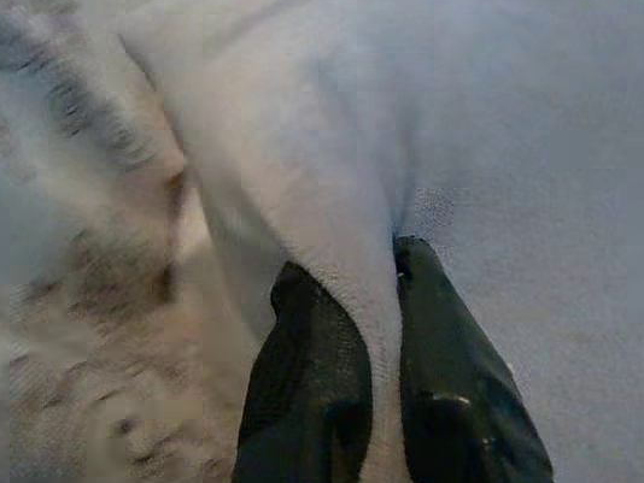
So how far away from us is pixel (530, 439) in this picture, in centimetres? 6.2cm
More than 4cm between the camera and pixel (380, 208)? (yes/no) yes
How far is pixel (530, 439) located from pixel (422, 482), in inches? 0.6in
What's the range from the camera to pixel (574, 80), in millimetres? 119mm
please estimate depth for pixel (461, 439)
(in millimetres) 61mm
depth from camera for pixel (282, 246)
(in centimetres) 7.5cm
